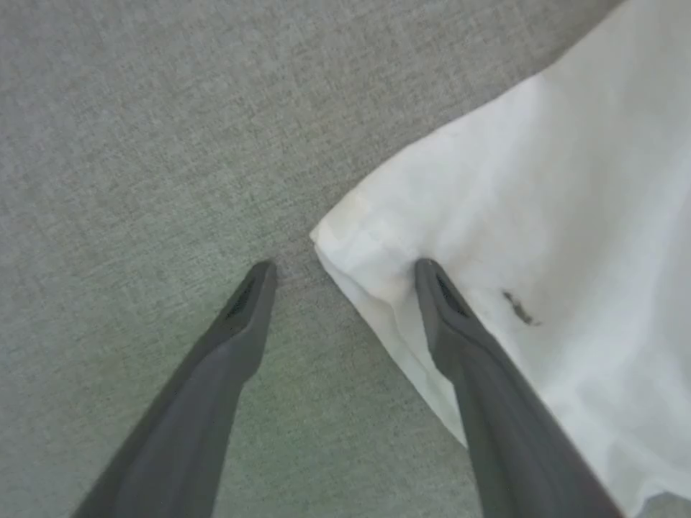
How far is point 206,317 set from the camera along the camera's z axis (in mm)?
101

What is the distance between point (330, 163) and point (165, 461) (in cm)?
7.2

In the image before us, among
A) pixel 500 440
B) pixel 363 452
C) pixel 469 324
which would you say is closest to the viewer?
pixel 500 440

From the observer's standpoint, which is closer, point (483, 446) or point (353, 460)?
point (483, 446)

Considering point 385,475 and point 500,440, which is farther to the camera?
point 385,475

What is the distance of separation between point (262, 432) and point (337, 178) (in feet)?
0.261

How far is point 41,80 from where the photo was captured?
0.094 meters

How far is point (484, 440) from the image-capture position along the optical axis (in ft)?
0.220

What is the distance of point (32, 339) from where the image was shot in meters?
0.108

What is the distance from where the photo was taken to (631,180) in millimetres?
94

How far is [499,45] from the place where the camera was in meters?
0.091

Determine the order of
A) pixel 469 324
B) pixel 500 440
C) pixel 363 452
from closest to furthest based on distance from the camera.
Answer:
pixel 500 440
pixel 469 324
pixel 363 452

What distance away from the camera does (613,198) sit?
0.095 meters

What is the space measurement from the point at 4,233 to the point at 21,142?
0.029m

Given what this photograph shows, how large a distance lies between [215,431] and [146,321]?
0.166 feet

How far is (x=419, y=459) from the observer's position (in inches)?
4.15

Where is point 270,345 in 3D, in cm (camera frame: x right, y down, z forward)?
(-2.2, 2.5, 10.1)

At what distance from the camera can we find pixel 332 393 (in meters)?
0.103

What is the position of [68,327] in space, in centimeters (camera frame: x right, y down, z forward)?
(-8.7, 2.2, 10.5)

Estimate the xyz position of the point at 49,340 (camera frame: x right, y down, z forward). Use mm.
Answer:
(-95, 26, 107)

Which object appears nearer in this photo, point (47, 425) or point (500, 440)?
point (500, 440)

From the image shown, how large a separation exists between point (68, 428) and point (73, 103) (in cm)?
10.5

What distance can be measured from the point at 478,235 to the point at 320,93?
5.9cm
